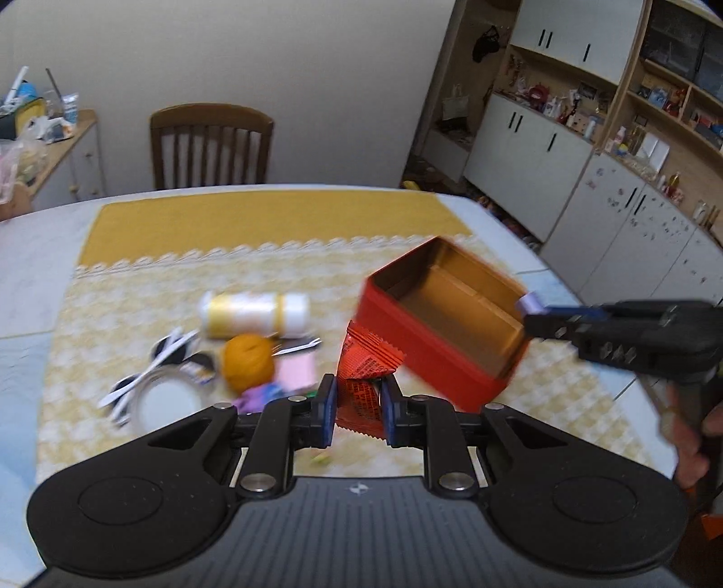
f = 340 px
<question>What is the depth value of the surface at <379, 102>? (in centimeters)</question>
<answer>117.8</answer>
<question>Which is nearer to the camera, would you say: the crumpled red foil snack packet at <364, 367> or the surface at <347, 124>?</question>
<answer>crumpled red foil snack packet at <364, 367></answer>
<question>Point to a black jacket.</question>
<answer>no black jacket in this image</answer>
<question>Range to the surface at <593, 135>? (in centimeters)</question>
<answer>158.0</answer>
